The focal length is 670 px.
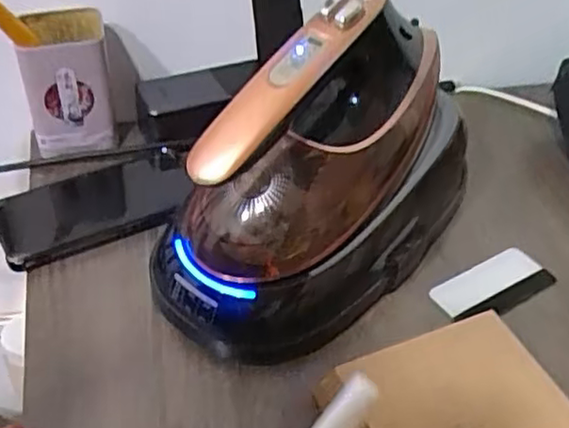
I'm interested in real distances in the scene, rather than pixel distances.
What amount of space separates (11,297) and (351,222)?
0.530 m

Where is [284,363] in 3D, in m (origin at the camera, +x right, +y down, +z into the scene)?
(0.000, 0.105, 0.470)

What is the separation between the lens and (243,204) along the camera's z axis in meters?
0.450

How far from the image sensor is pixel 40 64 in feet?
1.759

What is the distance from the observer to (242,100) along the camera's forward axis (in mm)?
405

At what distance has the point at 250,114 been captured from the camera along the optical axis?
1.317 ft

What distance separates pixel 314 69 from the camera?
41.0cm

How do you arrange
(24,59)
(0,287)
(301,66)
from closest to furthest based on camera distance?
(301,66) < (24,59) < (0,287)

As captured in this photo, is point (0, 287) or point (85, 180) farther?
point (0, 287)

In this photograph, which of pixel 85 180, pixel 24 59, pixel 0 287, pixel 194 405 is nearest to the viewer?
pixel 194 405

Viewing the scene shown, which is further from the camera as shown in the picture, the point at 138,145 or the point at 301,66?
the point at 138,145

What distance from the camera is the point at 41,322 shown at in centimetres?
48.3

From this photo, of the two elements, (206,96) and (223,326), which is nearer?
(223,326)

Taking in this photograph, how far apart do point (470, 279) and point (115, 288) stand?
0.910ft

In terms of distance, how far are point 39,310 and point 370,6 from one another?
314mm

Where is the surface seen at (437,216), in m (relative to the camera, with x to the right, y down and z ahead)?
(0.124, 0.002, 0.553)

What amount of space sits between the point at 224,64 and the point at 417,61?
0.217 m

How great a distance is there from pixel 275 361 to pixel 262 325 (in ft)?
0.097

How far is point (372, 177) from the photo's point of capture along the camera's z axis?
47.4 centimetres

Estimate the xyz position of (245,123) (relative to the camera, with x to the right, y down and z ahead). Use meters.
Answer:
(-0.023, -0.054, 0.400)

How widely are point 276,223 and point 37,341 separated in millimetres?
193

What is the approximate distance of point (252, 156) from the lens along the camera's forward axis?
15.72 inches

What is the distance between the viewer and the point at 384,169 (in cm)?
48.2
